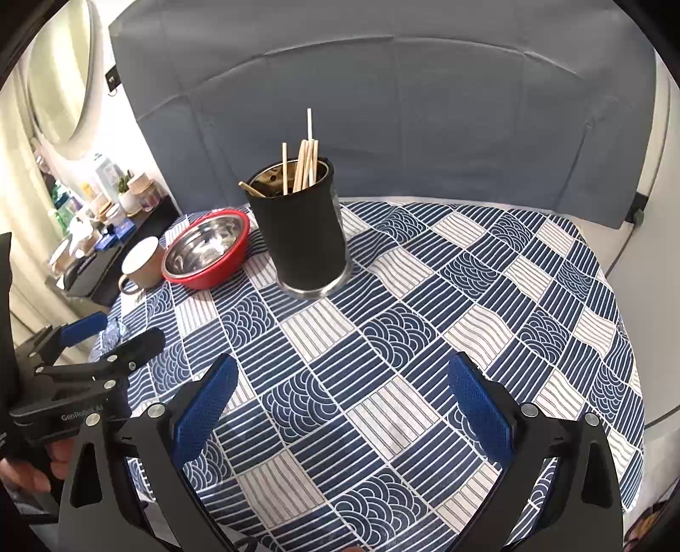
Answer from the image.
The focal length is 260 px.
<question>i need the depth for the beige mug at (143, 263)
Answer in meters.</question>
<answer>Roughly 0.396 m.</answer>
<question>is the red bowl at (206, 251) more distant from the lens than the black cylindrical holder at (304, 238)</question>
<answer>Yes.</answer>
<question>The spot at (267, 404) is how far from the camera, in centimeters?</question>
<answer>About 27.8 cm from the camera.</answer>
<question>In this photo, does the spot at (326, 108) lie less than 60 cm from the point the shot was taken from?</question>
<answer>Yes.</answer>
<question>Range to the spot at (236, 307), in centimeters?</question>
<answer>37.9 cm.</answer>
